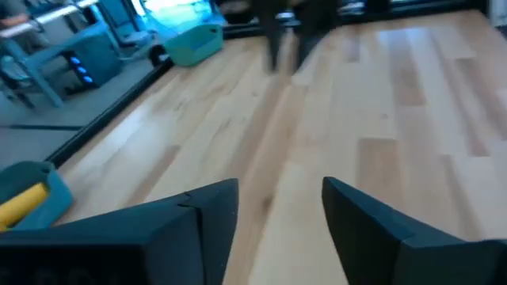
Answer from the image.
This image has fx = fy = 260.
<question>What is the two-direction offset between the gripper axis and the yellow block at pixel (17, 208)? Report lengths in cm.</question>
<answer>34.4 cm left; 14.9 cm down</answer>
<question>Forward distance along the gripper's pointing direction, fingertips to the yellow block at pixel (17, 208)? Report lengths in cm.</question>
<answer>~20.5 cm</answer>
